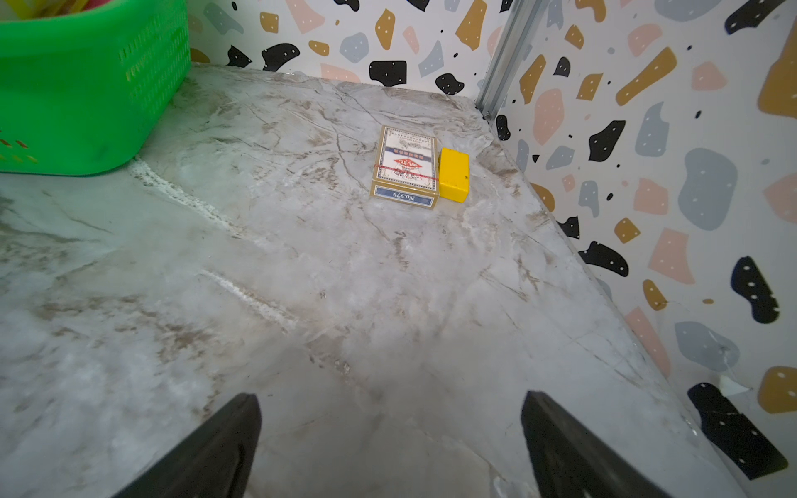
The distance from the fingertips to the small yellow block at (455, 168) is 23 centimeters.
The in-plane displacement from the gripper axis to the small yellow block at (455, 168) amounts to 6 centimeters to the right and 3 centimeters up.
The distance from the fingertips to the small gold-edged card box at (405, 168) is 20 centimeters.
